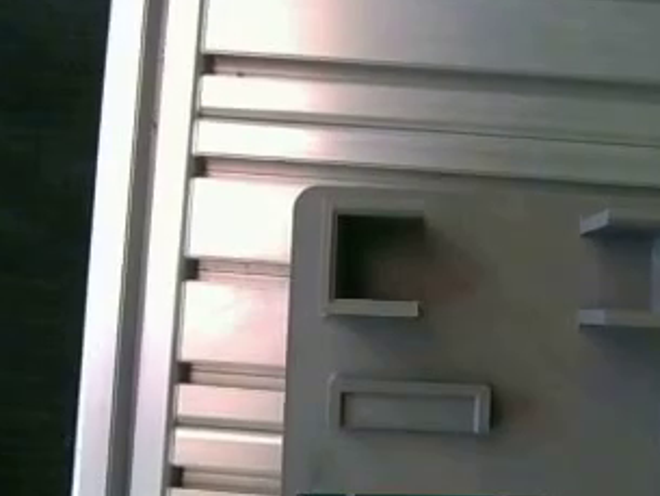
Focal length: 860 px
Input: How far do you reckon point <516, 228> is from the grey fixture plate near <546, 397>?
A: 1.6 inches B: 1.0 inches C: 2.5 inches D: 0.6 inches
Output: C
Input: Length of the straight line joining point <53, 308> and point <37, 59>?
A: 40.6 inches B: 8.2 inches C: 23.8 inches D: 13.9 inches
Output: D
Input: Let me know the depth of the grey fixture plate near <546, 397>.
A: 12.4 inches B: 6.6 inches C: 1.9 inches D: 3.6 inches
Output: A
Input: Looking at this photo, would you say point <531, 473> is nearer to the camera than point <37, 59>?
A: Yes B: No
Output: A
